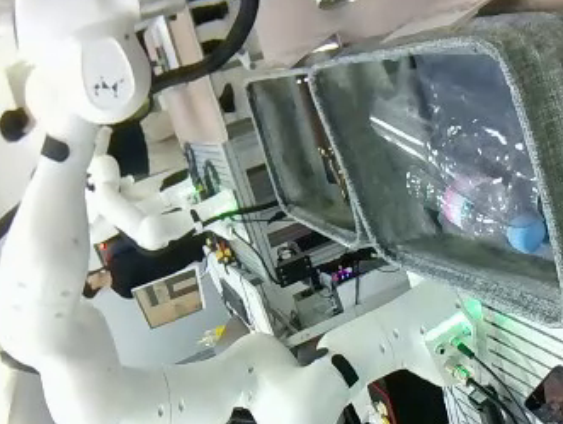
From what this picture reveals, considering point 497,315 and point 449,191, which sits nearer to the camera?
point 449,191

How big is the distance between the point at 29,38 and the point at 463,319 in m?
0.764

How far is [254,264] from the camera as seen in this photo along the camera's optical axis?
2339mm

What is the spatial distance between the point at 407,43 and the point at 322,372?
0.653 meters

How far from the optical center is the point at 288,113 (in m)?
0.954

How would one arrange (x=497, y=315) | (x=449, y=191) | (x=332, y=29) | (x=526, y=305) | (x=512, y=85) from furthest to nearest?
(x=497, y=315) > (x=332, y=29) > (x=449, y=191) > (x=526, y=305) > (x=512, y=85)

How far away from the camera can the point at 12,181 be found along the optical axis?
5600 mm

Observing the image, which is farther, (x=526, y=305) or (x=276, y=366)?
(x=276, y=366)

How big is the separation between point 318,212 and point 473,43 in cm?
55.1

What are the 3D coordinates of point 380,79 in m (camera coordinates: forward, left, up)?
(0.620, -0.099, 0.138)

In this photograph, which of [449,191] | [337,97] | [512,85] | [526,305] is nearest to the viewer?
[512,85]

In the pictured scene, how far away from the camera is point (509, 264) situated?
1.684 feet

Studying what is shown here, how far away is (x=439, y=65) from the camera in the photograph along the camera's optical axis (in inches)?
22.23

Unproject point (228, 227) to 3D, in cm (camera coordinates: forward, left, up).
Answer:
(243.9, 21.0, -5.8)

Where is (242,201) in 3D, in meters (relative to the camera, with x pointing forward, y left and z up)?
(2.372, 0.152, 0.041)

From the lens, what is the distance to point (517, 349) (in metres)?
0.877

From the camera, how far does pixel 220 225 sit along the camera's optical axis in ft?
8.262

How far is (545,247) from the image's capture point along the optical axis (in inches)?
19.47

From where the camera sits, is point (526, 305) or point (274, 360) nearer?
point (526, 305)

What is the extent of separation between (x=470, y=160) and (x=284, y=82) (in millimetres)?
470

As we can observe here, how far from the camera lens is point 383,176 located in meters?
0.650

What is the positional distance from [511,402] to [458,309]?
184mm

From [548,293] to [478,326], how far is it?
542 millimetres
